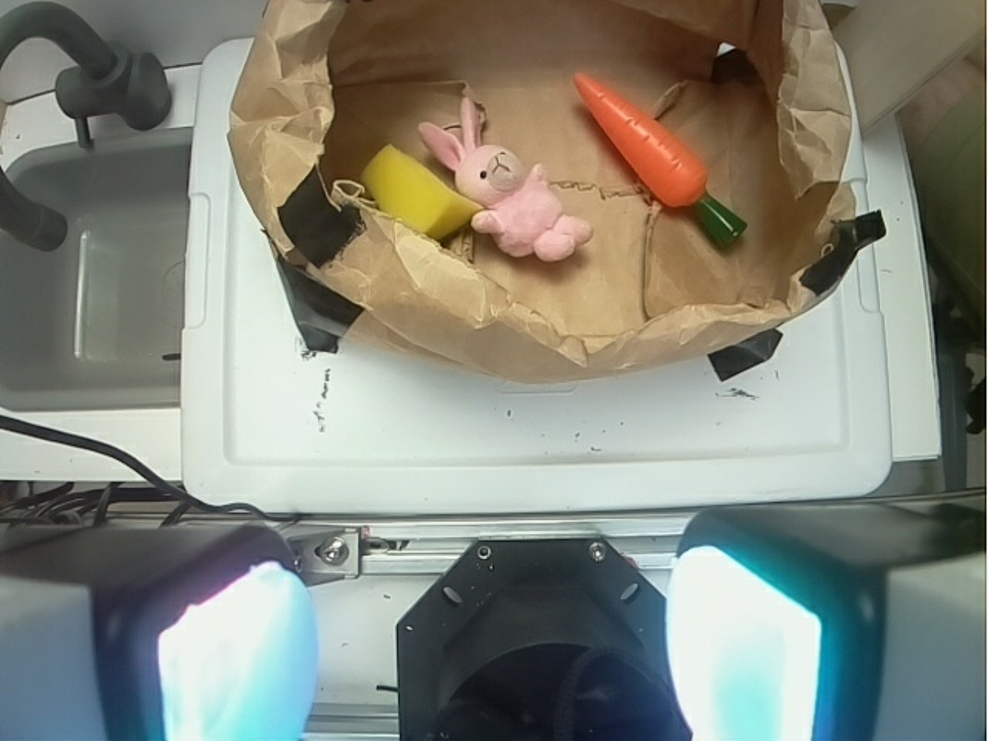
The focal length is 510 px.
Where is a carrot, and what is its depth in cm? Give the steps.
Location: (670, 170)
Endpoints: (575, 75), (737, 237)
Size in pixels = √((737 - 575)² + (237 - 75)²) = 229 px
Real size ≈ 13.0 cm
Depth = focal length × real size / size in pixels = 510 × 13.0 / 229 = 29.0 cm
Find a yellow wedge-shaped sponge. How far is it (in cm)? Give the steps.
Location: (409, 193)
Endpoints: (368, 163), (457, 227)
Size in pixels = √((457 - 368)² + (227 - 163)²) = 110 px
Real size ≈ 6.0 cm
Depth = focal length × real size / size in pixels = 510 × 6.0 / 110 = 27.8 cm
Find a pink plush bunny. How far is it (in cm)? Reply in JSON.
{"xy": [522, 215], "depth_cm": 26.8}
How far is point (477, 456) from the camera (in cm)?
28.9
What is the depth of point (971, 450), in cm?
28.6
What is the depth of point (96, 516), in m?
0.294
